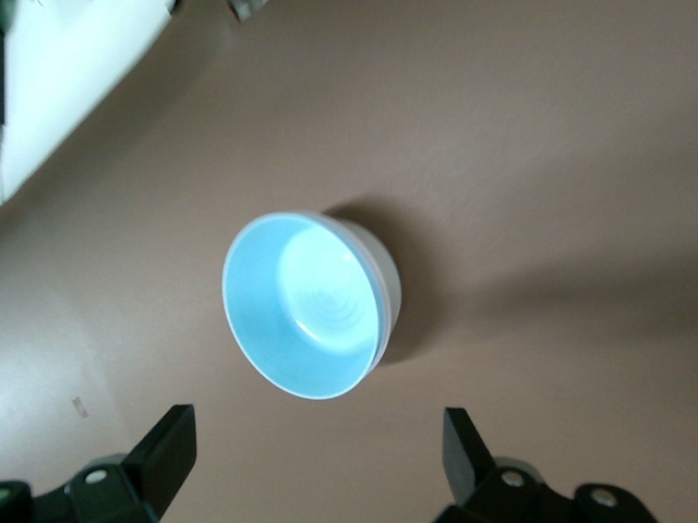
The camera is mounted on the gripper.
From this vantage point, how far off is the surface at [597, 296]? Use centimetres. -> 22.9
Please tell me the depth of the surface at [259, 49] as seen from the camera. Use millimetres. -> 306
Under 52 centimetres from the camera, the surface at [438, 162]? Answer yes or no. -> yes
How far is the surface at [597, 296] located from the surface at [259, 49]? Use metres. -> 0.278
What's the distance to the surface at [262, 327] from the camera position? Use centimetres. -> 30.5
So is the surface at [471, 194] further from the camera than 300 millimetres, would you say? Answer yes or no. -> no
